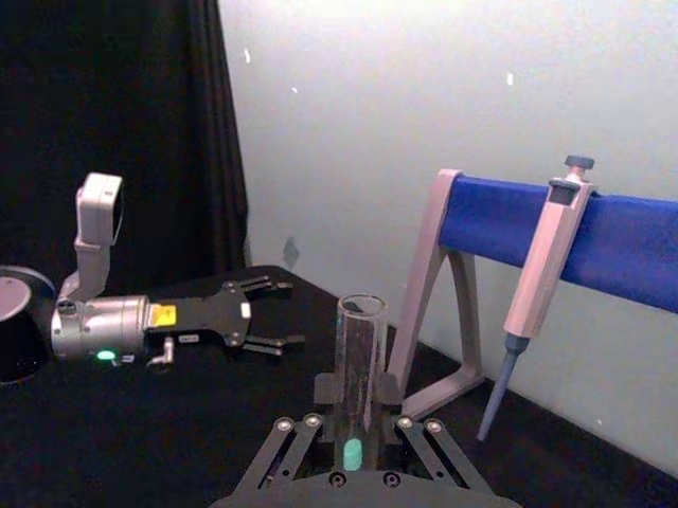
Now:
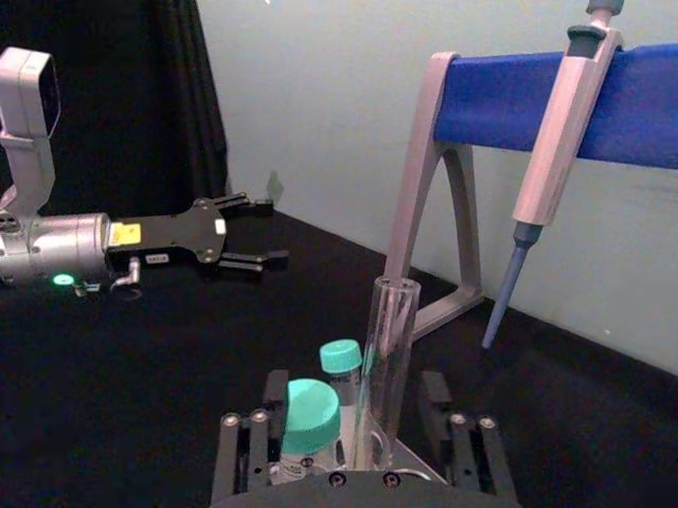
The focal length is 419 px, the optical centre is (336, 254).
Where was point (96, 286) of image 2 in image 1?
[131, 357]
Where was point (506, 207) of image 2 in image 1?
[506, 297]
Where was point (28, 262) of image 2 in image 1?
[78, 340]
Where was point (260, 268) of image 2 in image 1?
[279, 352]
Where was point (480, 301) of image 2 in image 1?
[480, 381]
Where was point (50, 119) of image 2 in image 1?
[115, 229]
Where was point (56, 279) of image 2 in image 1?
[100, 355]
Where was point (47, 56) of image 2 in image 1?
[119, 180]
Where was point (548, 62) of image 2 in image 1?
[536, 193]
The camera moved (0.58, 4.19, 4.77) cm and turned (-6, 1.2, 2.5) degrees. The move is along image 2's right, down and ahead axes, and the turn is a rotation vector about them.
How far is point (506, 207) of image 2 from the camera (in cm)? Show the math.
In image 1: (506, 297)
Lens distortion: small
With the camera's turn undone = (506, 297) rotated by (6, -1.2, -2.5) degrees = (496, 246)
Disparity in y = 246 − 207 = 39 px
Pixels from centre = 246 − 254 = -8 px
Depth = (focal length × move down − pixels from centre × move ahead) / disparity = (419 × 4.19 − (-8) × 4.77) / 39 = (1755.61 − (-38.16)) / 39 = 1793.77 / 39 = 46.0 cm
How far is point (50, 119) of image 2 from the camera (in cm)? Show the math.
In image 1: (115, 229)
Lens distortion: small
With the camera's turn undone = (115, 229) rotated by (6, -1.2, -2.5) degrees = (99, 194)
Disparity in y = 194 − 119 = 75 px
Pixels from centre = 194 − 254 = -60 px
Depth = (focal length × move down − pixels from centre × move ahead) / disparity = (419 × 4.19 − (-60) × 4.77) / 75 = (1755.61 − (-286.2)) / 75 = 2041.81 / 75 = 27.2 cm
